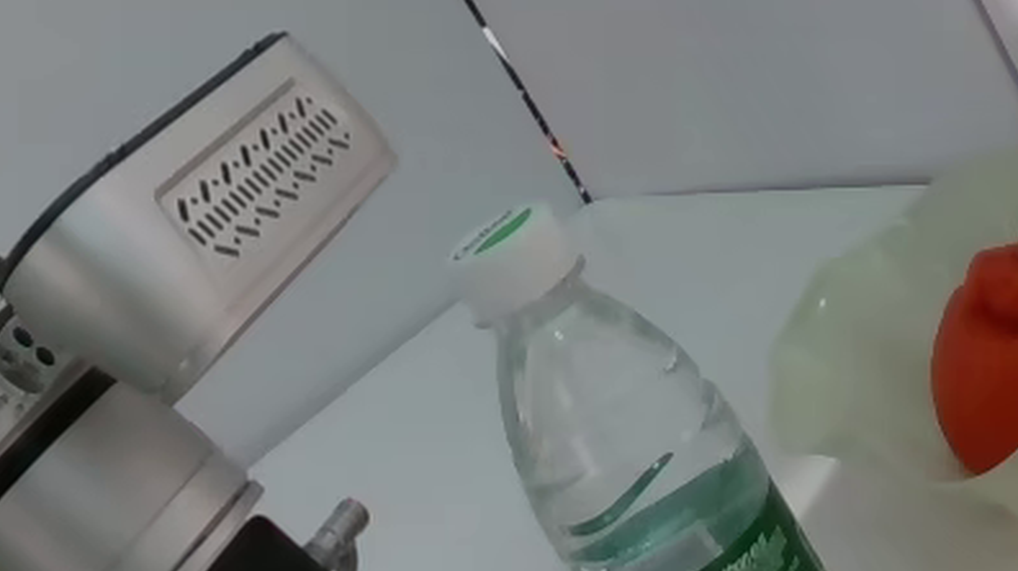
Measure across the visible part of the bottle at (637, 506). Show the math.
True size ≈ 5.9 cm
Edge pixels: (558, 552), (751, 440)
Size in the image = √((751 − 558)² + (552 − 440)²) = 223 px
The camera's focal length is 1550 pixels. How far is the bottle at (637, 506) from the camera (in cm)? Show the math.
Distance from the camera = focal length × true size / size in the image = 1550 × 5.9 / 223 = 41.0 cm
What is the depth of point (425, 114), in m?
0.990
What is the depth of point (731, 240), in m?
0.828
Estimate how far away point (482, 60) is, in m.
1.008
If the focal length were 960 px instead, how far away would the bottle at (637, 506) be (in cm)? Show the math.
Distance from the camera = focal length × true size / size in the image = 960 × 5.9 / 223 = 25.4 cm
